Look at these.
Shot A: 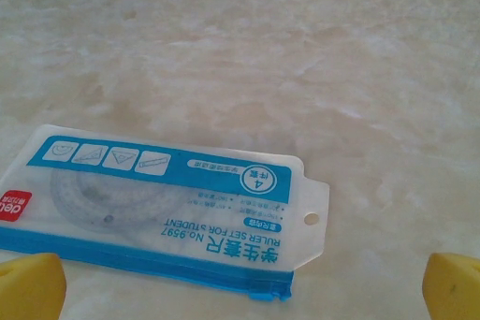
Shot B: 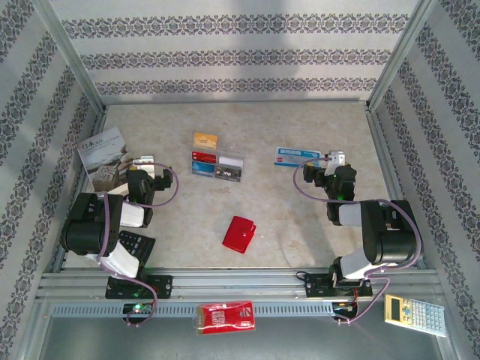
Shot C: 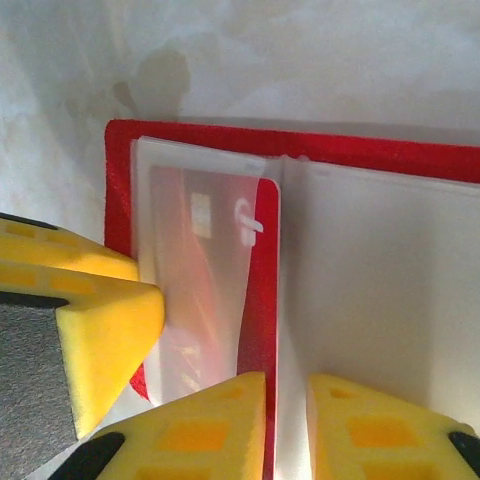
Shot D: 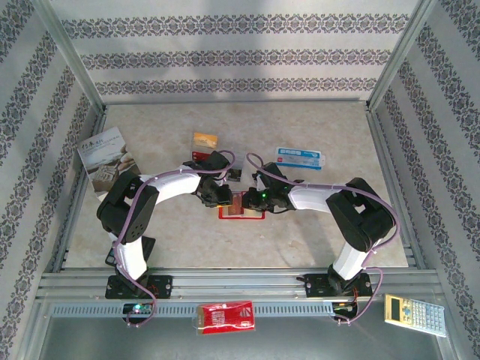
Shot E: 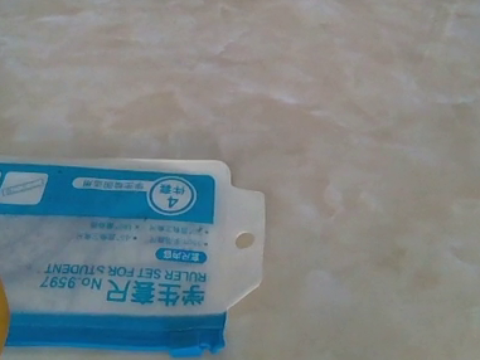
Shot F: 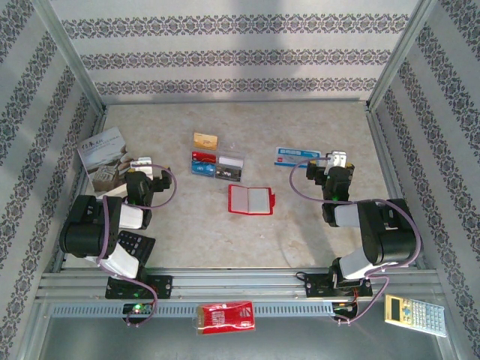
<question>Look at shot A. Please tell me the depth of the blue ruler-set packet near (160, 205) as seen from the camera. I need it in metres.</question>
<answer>0.199</answer>
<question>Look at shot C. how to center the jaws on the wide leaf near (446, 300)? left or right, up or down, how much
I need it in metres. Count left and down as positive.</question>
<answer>-0.031, -0.029</answer>
